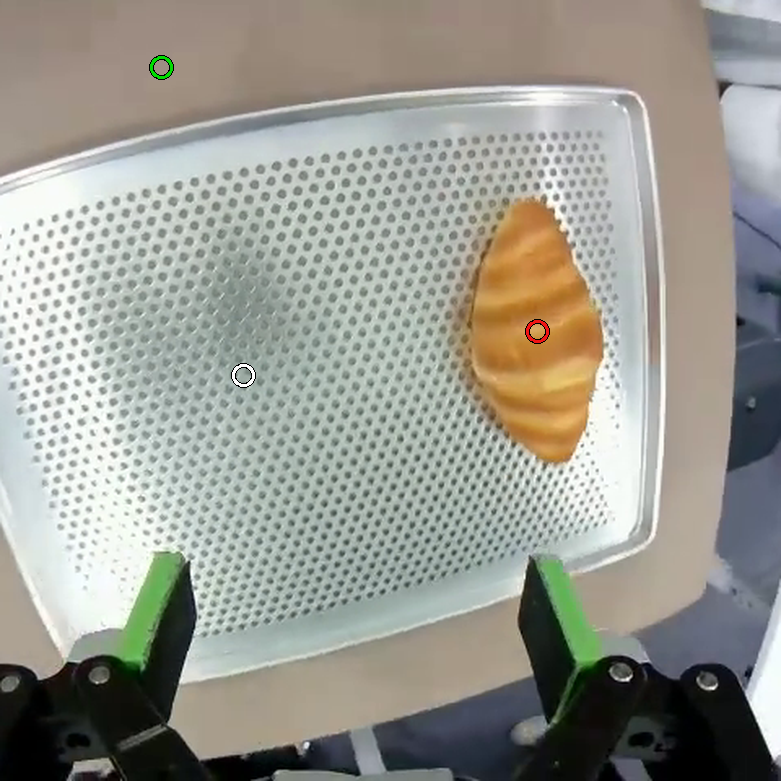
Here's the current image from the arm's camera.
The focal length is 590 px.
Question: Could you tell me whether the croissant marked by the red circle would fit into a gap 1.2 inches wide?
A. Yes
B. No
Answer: B

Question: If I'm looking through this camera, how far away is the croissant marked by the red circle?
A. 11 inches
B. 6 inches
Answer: A

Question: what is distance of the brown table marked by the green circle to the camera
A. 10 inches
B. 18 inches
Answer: A

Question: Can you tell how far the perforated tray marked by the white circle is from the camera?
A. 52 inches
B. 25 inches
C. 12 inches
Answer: C

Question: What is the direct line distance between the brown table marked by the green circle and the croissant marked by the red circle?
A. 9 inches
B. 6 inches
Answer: A

